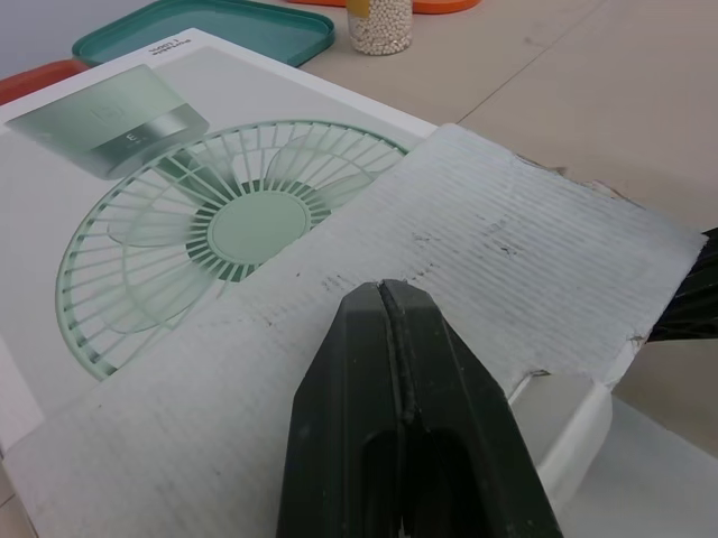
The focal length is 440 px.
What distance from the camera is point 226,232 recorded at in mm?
126

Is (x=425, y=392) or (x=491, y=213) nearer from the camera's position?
(x=425, y=392)

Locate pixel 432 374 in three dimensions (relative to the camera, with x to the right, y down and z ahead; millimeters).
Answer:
(11, 16, 66)

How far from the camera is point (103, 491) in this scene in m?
0.081

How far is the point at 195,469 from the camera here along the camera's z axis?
0.082 m

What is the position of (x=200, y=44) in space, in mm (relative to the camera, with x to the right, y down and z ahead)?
(-79, -112, 218)

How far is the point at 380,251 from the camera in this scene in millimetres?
117

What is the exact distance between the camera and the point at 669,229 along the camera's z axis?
4.48 inches

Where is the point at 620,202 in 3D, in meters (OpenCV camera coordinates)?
(0.073, -0.019, 0.122)

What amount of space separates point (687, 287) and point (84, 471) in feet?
0.463

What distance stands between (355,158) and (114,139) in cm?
9.2

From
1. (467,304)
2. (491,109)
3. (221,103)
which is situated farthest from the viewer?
(491,109)

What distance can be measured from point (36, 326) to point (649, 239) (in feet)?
0.513

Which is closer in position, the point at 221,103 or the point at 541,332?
the point at 541,332

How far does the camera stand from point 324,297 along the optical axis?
0.108 metres

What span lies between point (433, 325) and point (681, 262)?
2.88 inches

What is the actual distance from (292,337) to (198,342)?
22mm

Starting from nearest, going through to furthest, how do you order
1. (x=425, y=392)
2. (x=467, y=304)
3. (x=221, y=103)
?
(x=425, y=392)
(x=467, y=304)
(x=221, y=103)

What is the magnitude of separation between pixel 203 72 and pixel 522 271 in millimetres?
166

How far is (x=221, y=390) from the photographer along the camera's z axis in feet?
0.304

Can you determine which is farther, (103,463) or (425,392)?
(103,463)

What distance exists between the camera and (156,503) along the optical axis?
0.257 feet

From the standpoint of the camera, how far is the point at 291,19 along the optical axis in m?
0.434
